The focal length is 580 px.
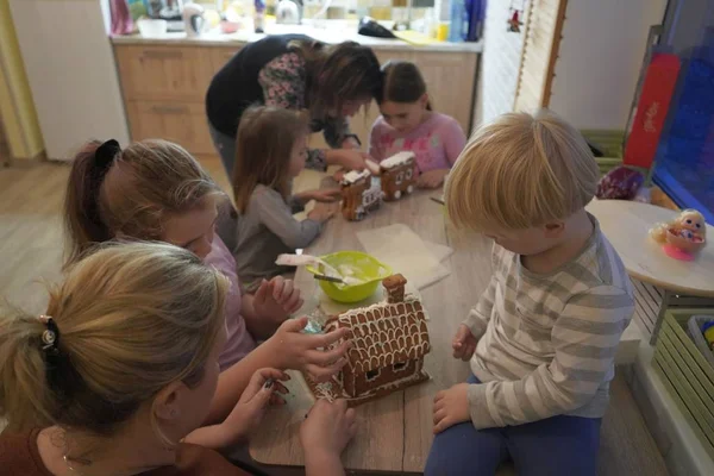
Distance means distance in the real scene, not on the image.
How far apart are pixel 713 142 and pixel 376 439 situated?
110 centimetres

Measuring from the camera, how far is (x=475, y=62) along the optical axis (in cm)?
326

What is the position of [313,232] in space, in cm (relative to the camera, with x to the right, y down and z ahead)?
(-12, -1, 158)

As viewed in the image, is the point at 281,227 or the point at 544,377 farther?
the point at 281,227

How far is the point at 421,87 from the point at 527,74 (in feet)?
1.43

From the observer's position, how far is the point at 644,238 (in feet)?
4.13

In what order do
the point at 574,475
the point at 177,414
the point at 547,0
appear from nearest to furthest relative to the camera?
the point at 177,414 < the point at 574,475 < the point at 547,0

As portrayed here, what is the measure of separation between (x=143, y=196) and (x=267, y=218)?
51 cm

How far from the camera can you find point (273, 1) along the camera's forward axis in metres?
3.65

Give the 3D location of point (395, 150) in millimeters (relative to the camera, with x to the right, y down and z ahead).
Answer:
(135, -305, 2027)

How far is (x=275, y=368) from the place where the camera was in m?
1.04

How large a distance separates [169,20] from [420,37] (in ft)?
4.87

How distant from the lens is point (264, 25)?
3.43 metres

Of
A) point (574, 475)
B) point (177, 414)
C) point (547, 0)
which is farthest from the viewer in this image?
point (547, 0)

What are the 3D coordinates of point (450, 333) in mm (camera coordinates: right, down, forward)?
(197, 202, 1227)

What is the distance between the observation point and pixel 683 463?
102cm

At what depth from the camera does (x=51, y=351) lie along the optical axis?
25.5 inches

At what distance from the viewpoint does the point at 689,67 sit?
1541 mm

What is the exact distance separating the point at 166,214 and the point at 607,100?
1356mm

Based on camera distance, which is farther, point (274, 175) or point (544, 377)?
point (274, 175)

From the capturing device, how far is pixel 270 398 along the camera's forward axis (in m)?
1.04

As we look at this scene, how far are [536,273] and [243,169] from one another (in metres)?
0.94
